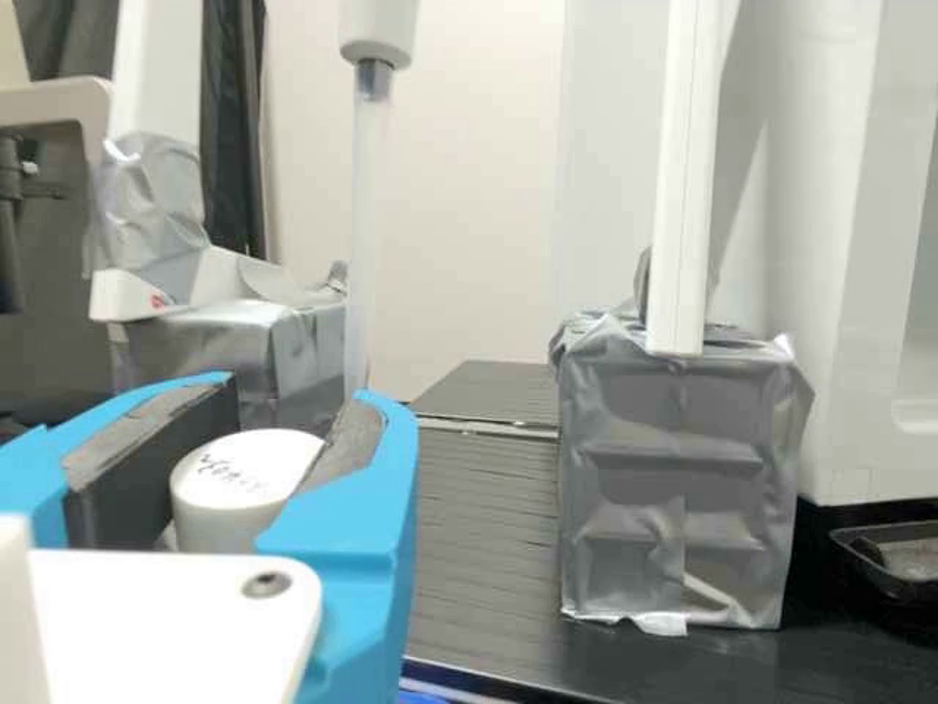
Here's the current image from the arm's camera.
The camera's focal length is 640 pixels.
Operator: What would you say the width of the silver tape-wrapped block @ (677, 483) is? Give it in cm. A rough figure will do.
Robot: 9
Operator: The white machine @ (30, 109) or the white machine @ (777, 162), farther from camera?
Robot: white machine @ (30, 109)
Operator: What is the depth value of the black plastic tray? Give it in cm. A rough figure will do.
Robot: 25
